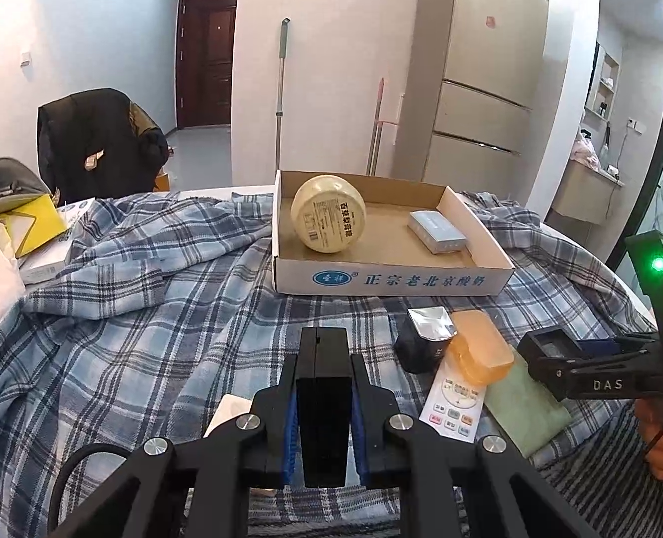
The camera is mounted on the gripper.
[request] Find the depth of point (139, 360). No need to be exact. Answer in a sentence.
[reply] It's roughly 7 inches from the lens.
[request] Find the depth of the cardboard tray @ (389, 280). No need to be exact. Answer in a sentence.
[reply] It's roughly 10 inches from the lens.
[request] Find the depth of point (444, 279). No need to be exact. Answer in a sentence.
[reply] It's roughly 11 inches from the lens.
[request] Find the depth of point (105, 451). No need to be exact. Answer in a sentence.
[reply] It's roughly 5 inches from the lens.
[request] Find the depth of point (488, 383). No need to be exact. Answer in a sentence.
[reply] It's roughly 7 inches from the lens.
